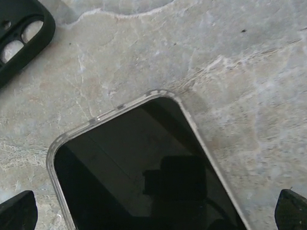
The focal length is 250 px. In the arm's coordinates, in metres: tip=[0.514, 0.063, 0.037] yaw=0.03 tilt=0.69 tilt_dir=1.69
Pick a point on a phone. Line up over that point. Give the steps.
Phone: at (155, 189)
Spot straight below the gripper: (159, 199)
Error right in the picture ≈ -0.002 m
Error up in the picture ≈ 0.004 m
Picture right, in the arm's axes = (cos(yaw), sin(yaw)) = (cos(0.03), sin(0.03)) = (1.000, 0.030)
Picture up, in the arm's axes = (-sin(yaw), cos(yaw)) = (-0.030, 1.000)
Move = error right * picture right + error up * picture up = -0.002 * (1.000, 0.030) + 0.004 * (-0.030, 1.000) = (-0.002, 0.004) m
New position = tip + move = (0.514, 0.063) + (-0.002, 0.004) = (0.512, 0.067) m
Length of the move = sqrt((-0.002)^2 + 0.004^2) = 0.004 m
Lined up to begin with (within 0.02 m)? 0.004 < 0.02, so yes
